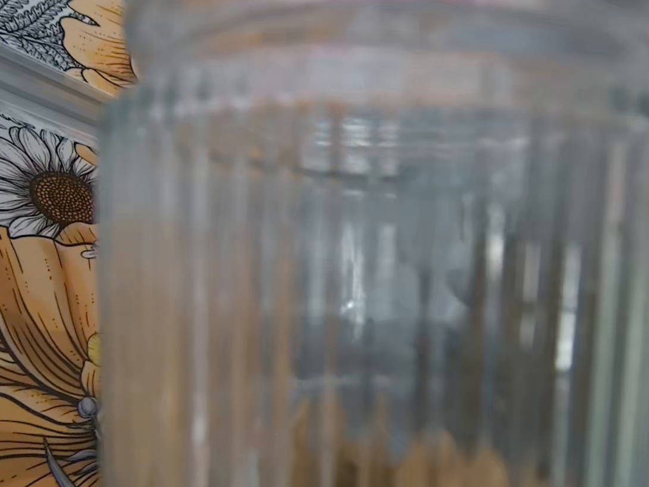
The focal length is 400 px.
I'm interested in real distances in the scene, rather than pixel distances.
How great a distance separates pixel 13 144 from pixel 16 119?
0.028 meters

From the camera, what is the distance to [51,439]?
30.0 cm

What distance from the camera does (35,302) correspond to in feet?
1.110

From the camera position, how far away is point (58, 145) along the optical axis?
0.417m

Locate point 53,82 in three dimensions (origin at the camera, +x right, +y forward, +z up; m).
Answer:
(-0.241, 0.416, 0.136)

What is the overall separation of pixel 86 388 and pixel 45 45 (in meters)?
0.282

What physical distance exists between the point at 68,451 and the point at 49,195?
201mm

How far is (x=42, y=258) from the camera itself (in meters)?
0.357

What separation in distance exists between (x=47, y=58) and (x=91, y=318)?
227mm

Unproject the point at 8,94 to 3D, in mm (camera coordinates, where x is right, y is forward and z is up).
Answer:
(-266, 397, 119)

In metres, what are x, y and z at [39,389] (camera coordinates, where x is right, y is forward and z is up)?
(-0.195, 0.311, -0.097)

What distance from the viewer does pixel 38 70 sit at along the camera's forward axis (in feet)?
1.353

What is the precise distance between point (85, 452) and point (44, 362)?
6.8 cm

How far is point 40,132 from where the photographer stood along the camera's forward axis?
0.412m

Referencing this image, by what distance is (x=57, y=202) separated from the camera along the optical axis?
38.9cm

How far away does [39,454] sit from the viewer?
292 mm

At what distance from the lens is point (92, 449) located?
1.021 ft
